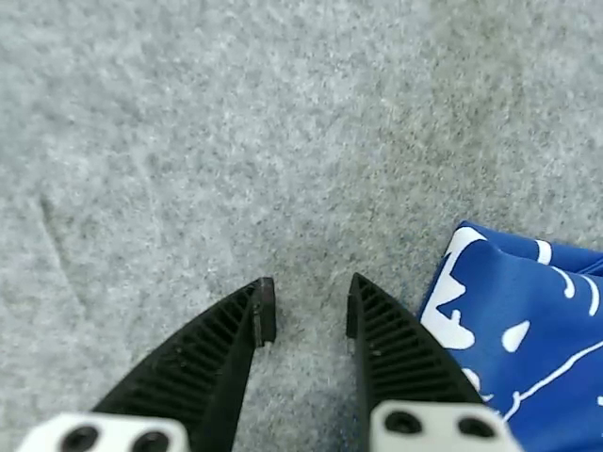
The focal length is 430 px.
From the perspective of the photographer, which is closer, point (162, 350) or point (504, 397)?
point (162, 350)

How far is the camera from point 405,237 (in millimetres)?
149

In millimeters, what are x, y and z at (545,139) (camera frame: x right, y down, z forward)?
(93, -29, 157)

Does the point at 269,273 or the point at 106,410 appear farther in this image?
the point at 269,273

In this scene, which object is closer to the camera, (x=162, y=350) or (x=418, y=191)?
(x=162, y=350)

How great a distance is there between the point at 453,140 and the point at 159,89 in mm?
99

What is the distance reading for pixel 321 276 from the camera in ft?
0.475

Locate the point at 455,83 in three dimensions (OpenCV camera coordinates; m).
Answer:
(0.057, -0.047, 0.148)

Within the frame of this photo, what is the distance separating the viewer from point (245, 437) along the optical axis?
0.145 m

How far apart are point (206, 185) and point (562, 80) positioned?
0.437 feet

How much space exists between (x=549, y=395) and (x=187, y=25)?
16.4 centimetres

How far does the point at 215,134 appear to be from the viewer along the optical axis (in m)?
0.135

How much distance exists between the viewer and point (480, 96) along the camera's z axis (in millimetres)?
151

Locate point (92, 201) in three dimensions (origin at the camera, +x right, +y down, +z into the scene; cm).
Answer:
(-6.0, -0.6, 13.0)

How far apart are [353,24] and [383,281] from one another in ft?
0.283

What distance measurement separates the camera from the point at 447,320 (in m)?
0.138

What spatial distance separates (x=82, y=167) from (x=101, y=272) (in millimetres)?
32

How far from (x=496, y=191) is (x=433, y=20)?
63 millimetres

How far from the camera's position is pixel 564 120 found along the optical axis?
0.518 ft

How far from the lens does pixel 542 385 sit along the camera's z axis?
13.8cm

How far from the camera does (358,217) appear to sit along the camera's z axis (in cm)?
14.6
